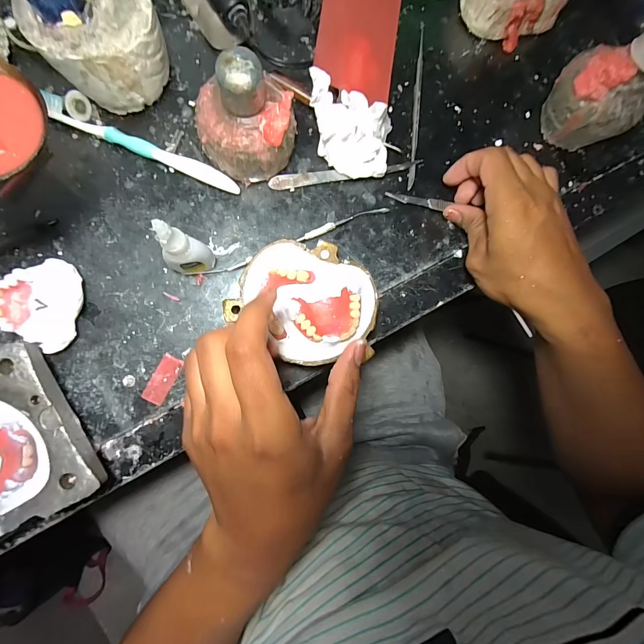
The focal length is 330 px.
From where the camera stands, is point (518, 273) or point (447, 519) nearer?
point (518, 273)

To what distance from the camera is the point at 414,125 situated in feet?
1.015

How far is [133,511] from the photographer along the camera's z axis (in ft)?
1.372

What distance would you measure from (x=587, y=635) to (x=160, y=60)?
486 mm

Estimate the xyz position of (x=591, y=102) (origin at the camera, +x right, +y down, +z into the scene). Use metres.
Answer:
(0.220, -0.180, 0.273)

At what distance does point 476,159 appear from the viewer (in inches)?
10.34

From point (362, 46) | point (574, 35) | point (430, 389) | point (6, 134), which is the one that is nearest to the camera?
point (6, 134)

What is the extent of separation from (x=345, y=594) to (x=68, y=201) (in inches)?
15.72

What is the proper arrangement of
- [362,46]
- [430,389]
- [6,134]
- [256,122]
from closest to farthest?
[6,134]
[256,122]
[362,46]
[430,389]

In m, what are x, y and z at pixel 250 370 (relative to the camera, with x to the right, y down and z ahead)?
(-0.035, 0.023, 0.163)

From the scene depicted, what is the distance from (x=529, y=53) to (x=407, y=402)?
1.354 feet

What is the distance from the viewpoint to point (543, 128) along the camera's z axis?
0.323 m

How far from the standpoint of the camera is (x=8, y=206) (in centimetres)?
26.9

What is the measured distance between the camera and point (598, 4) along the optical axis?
0.343 meters

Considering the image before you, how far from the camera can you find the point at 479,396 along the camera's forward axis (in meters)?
1.043

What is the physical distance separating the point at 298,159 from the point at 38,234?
0.223 m

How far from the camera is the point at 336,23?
29.0cm

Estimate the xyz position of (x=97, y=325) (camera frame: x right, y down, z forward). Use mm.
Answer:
(-181, 3, 270)

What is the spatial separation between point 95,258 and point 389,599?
35.9 centimetres

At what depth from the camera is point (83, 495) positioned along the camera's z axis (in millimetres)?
225

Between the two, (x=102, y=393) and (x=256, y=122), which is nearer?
(x=256, y=122)

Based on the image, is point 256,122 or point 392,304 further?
point 392,304

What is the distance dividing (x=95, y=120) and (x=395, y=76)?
0.879 feet
